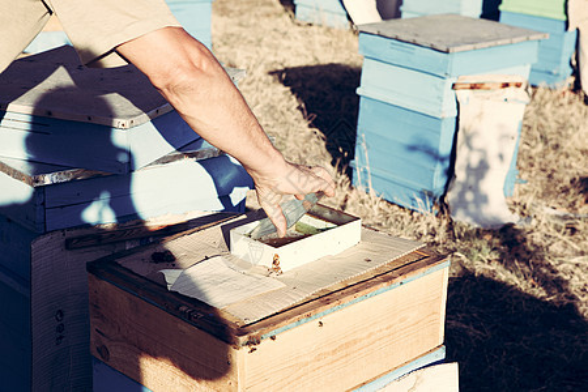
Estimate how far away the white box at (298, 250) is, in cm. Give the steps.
Opposite edges: (230, 254), (360, 220)
True span ≈ 38.5 cm
Apparent span = sqrt((360 - 230)^2 + (254 - 220)^2) = 134 px
Focal length ≈ 750 px
Distance = focal length * true span / apparent span = 750 * 38.5 / 134 = 215.5 cm
